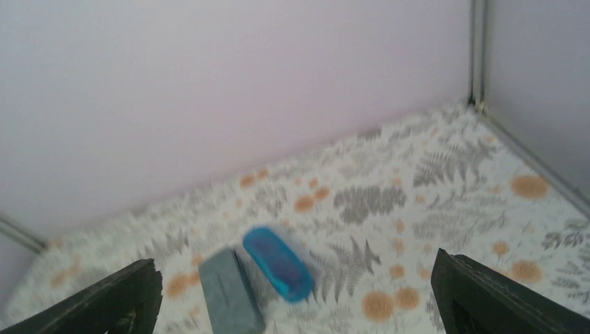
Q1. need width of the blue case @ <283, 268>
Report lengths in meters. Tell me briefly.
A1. The blue case @ <283, 268> is approximately 0.055 meters in width.

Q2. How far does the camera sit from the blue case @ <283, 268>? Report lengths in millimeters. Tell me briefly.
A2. The range from the camera to the blue case @ <283, 268> is 451 millimeters.

